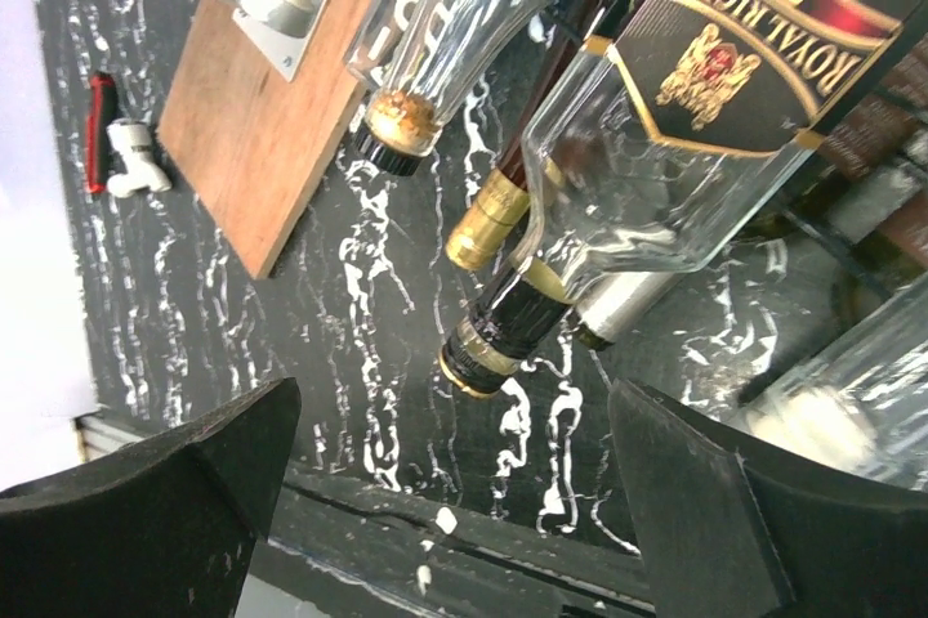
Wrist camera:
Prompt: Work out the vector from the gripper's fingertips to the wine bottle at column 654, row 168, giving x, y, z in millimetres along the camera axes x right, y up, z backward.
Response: 54, 58, 1

